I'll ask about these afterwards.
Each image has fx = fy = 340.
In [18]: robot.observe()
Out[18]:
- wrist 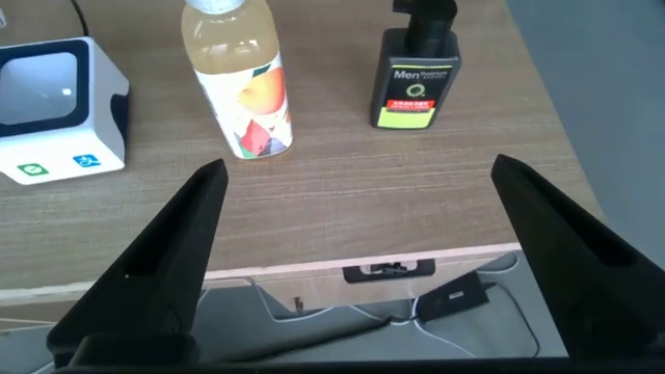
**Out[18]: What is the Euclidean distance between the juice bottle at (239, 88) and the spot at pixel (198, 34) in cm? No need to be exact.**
4 cm.

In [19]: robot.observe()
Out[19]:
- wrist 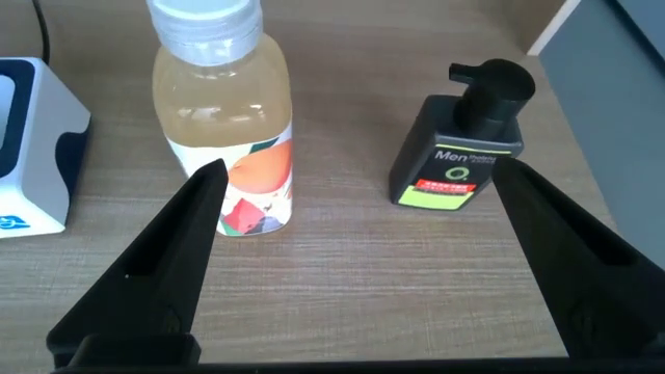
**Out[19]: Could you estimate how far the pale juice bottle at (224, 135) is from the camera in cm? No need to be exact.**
16 cm.

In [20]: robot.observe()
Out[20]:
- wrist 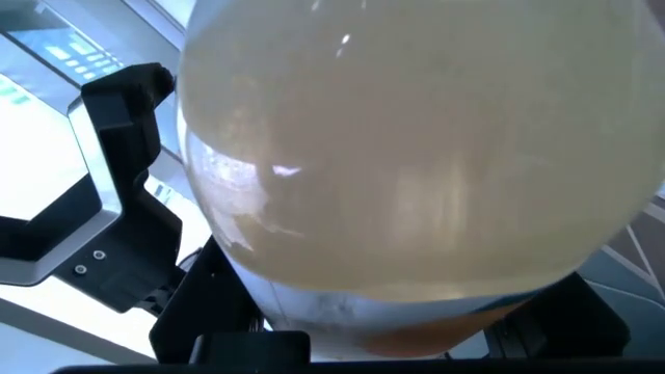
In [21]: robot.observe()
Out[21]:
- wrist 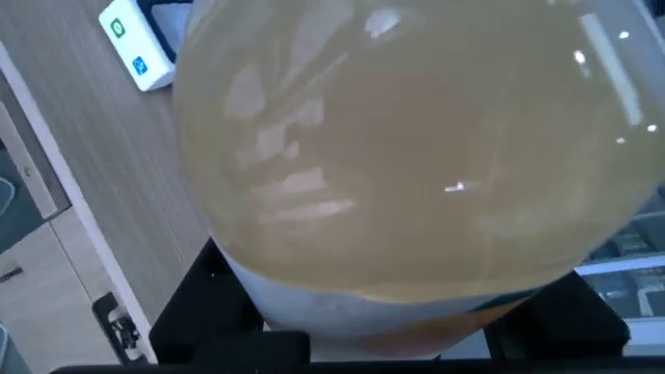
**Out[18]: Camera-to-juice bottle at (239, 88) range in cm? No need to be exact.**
25 cm.

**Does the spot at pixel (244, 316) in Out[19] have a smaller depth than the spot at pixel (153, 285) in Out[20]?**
Yes.

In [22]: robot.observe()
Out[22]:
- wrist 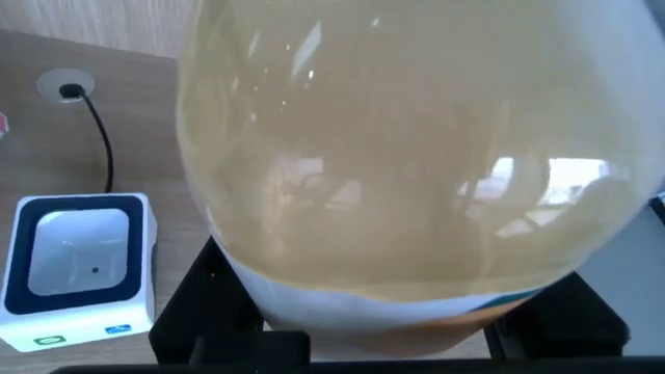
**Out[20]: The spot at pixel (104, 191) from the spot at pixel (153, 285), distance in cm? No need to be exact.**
9 cm.

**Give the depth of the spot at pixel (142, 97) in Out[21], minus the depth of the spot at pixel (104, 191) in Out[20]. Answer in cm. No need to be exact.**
17 cm.

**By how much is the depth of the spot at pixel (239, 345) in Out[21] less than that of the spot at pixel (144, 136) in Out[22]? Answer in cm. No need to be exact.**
35 cm.

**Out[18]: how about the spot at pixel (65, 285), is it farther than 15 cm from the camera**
Yes.

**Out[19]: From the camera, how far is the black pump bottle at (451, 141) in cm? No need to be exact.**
21 cm.

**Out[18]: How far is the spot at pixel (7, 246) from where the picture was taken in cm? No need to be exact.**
29 cm.

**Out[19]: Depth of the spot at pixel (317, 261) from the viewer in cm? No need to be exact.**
26 cm.

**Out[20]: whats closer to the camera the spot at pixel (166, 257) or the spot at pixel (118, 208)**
The spot at pixel (118, 208).

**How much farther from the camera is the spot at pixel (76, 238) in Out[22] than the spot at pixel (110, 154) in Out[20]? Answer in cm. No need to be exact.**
6 cm.

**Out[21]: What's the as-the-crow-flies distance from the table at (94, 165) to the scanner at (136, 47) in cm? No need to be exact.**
14 cm.

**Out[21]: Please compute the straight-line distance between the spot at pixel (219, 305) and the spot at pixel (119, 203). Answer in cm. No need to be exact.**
35 cm.

